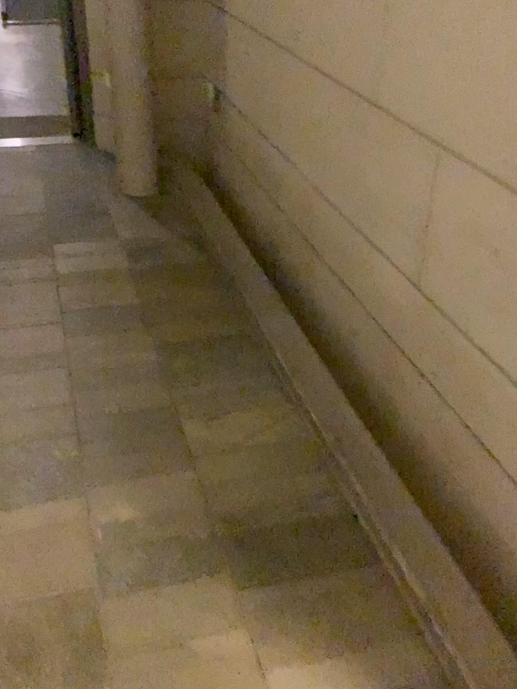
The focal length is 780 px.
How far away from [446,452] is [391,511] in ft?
0.92

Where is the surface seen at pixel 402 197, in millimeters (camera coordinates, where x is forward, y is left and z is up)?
(2163, -400, 410)

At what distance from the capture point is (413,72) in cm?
200

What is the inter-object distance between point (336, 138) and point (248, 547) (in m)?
1.37

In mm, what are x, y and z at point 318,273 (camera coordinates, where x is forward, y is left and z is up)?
(2910, -224, 265)

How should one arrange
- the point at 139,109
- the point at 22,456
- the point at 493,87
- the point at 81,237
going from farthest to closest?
1. the point at 139,109
2. the point at 81,237
3. the point at 22,456
4. the point at 493,87

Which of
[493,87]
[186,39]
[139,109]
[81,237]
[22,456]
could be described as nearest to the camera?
[493,87]

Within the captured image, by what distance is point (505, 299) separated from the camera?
68.5 inches

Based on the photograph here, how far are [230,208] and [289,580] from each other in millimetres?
2491

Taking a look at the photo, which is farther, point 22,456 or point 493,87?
point 22,456

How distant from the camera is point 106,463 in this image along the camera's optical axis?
7.09 ft

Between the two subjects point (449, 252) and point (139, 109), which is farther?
point (139, 109)

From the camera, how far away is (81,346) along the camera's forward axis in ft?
8.77

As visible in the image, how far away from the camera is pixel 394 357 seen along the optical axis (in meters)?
2.37

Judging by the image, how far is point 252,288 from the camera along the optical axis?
9.76 feet

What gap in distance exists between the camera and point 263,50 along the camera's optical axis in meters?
3.21

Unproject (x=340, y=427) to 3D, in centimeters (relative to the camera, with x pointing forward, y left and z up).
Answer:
(223, -23, -24)

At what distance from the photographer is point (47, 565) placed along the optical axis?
72.3 inches

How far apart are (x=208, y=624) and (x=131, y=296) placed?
61.8 inches

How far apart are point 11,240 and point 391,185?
190cm

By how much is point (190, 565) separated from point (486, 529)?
74 cm

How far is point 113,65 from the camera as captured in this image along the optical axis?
3.99 metres

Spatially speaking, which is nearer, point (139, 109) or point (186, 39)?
point (139, 109)
